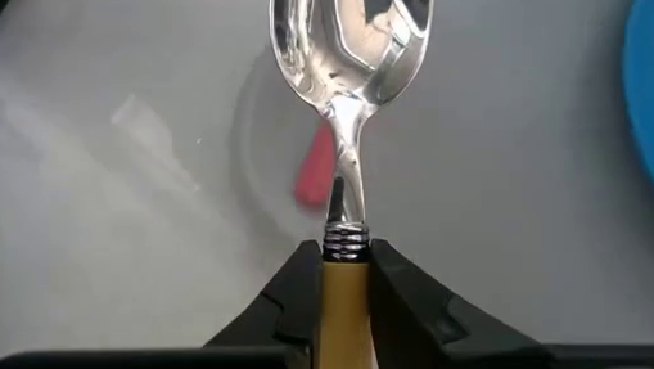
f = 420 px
[request] What's the distance from my viewpoint to the silver spoon at pixel (352, 16)?
[reply] 11.0 centimeters.
[request] What's the distance from my viewpoint to the point at (201, 166)?
[reply] 23.3 centimeters.
[request] What's the distance from my viewpoint to the point at (62, 229)?
[reply] 25.4 centimeters.
[request] What's the distance from my viewpoint to the point at (547, 275)?
[reply] 17.5 centimeters.
[request] What's the distance from my viewpoint to the point at (423, 259)?
[reply] 19.0 centimeters.
